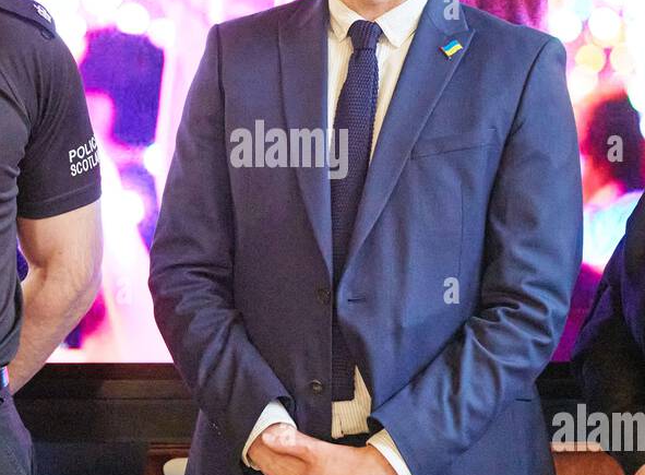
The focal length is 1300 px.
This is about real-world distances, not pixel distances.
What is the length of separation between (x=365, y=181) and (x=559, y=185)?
1.00 feet

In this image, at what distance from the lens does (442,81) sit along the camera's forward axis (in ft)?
6.80

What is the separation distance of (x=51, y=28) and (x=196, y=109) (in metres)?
0.27

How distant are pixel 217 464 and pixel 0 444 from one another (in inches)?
13.5

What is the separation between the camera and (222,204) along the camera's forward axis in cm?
213

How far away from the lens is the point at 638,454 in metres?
2.10

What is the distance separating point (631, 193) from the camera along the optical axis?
111 inches

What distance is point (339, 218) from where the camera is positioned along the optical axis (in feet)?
6.78

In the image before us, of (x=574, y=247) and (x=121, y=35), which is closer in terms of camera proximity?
(x=574, y=247)

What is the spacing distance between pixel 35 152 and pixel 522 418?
898 mm

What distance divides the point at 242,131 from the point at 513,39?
18.4 inches

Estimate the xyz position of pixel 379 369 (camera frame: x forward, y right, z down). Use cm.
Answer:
(200, 9, 20)

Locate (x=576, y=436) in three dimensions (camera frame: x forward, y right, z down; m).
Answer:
(2.77, 0.53, 0.42)

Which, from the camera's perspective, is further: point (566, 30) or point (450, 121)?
point (566, 30)

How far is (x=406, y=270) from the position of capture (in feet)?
6.65

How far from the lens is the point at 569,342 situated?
2848mm

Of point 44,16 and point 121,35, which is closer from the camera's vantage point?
point 44,16

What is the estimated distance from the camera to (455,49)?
2.09m

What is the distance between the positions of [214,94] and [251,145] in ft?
0.42

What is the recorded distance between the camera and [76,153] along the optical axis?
2178 millimetres

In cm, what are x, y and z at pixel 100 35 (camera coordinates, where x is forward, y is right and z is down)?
(276, -47, -43)
